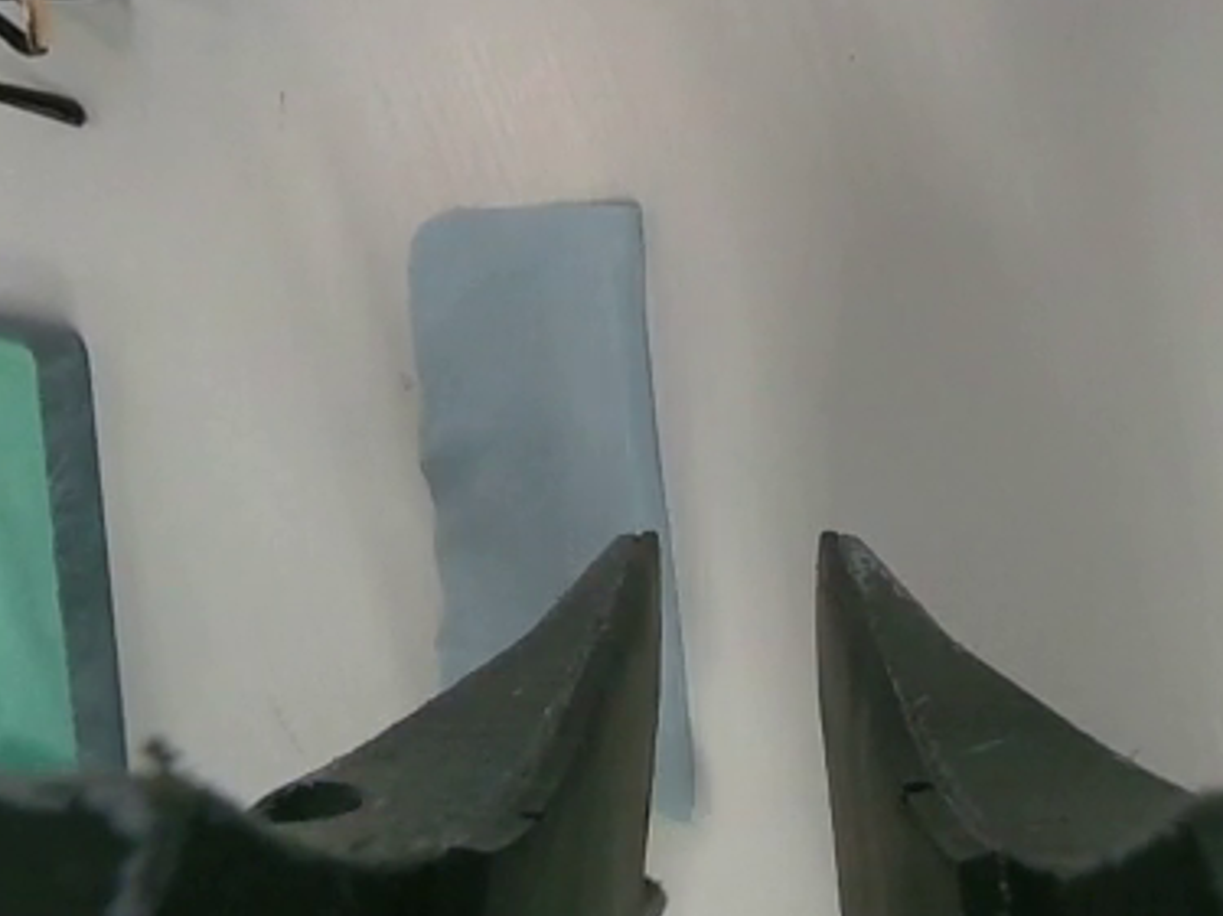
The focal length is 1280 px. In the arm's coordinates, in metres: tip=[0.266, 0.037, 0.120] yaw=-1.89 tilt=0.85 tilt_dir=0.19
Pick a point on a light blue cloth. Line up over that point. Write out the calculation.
Light blue cloth: pixel (529, 340)
Going straight down, the gripper lands at: (1008, 421)
Offset right in the picture ≈ -0.110 m
Offset up in the picture ≈ 0.010 m
Picture right, in the arm's axes = (cos(yaw), sin(yaw)) = (cos(-1.89), sin(-1.89)) = (-0.314, -0.949)
Picture up, in the arm's axes = (-sin(yaw), cos(yaw)) = (0.949, -0.314)
Move = offset right · picture right + offset up · picture up = -0.110 · (-0.314, -0.949) + 0.010 · (0.949, -0.314) = (0.044, 0.101) m
Goal = tip + move = (0.266, 0.037) + (0.044, 0.101) = (0.310, 0.138) m
Length of the move = √(0.044² + 0.101²) = 0.110 m
Already lined up (within 0.02 m)? 0.110 ≥ 0.02, so no
